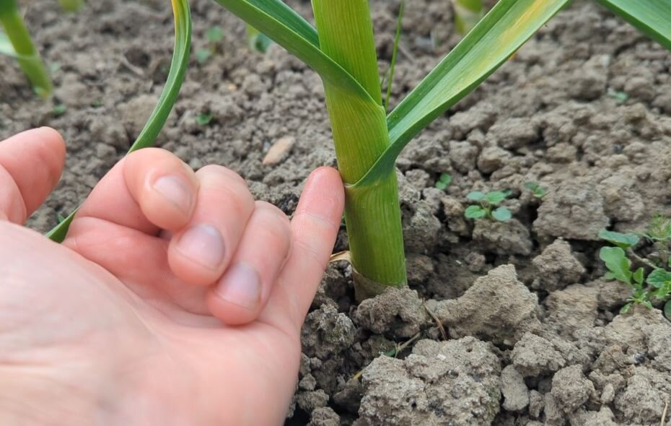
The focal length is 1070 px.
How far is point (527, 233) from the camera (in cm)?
48.3
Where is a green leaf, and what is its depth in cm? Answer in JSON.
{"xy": [619, 238], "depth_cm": 45.6}
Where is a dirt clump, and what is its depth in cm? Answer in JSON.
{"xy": [492, 309], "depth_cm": 43.4}
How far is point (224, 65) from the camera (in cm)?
63.6
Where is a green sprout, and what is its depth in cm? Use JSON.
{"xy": [488, 206], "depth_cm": 49.0}
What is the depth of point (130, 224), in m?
0.413
